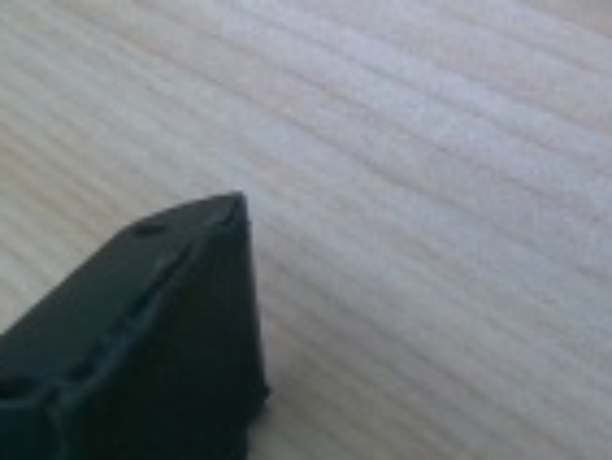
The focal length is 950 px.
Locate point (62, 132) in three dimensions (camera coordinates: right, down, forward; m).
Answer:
(-0.029, -0.012, 0.128)

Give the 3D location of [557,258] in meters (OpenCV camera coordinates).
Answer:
(0.029, 0.003, 0.106)

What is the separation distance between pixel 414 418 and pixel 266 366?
0.017m

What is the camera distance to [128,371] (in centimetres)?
6.9

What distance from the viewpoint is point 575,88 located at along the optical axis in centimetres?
11.5

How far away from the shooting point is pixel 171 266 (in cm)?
7.7

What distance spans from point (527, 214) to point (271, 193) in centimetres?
3.1

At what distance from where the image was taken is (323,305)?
0.110 metres

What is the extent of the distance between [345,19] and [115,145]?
1.30 inches

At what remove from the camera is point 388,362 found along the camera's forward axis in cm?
10.5

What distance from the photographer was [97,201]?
0.122 m

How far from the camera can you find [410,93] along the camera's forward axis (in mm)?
120

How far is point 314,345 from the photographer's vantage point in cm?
10.8

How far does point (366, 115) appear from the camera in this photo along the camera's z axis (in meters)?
0.120

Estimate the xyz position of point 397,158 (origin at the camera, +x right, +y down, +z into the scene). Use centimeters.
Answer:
(1.1, -0.9, 11.6)
